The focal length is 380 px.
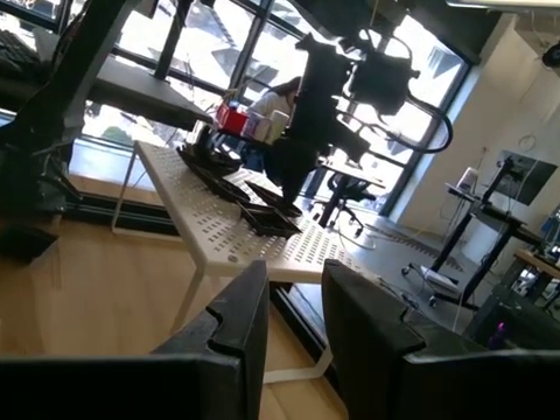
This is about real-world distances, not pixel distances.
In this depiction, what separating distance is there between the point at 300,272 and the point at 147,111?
78.6 centimetres

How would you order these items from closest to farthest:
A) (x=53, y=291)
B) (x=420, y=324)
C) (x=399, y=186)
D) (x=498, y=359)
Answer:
(x=498, y=359) → (x=420, y=324) → (x=53, y=291) → (x=399, y=186)

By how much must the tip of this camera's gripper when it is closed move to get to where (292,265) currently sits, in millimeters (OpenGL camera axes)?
(6, -36, -267)

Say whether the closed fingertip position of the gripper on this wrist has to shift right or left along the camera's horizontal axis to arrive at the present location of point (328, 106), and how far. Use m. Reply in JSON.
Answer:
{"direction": "right", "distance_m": 0.055}

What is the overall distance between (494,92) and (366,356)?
5.36 m

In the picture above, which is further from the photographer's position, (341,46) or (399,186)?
(399,186)

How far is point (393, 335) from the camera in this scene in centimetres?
6.5

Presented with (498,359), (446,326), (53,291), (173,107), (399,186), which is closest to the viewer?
(498,359)

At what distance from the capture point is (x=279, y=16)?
3.40 meters

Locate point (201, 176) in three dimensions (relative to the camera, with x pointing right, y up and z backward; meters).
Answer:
(-0.105, 0.044, -0.500)

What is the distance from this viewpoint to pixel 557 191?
4.62 m

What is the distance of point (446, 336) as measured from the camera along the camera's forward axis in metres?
0.07

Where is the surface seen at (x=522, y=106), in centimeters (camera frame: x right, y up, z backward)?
(296.1, 126.7, -475.1)

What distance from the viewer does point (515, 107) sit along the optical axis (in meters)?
4.74

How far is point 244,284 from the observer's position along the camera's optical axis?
87 mm

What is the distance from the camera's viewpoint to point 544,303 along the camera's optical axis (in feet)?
9.61

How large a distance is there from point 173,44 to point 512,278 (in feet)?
8.87

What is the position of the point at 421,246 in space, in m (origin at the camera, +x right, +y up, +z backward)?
(1.795, -0.467, -4.899)

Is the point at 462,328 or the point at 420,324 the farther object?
the point at 462,328

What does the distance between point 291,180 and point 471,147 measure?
4968mm

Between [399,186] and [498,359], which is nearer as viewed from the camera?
[498,359]

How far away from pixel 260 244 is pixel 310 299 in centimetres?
28.0

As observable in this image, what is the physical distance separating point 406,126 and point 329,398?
4658mm

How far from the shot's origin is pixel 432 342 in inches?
2.47

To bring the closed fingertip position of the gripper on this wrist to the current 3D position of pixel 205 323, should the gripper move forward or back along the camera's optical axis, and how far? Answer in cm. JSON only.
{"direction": "back", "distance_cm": 4.2}

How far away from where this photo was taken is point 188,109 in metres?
1.05

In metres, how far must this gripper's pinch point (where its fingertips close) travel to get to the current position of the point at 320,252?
0.34
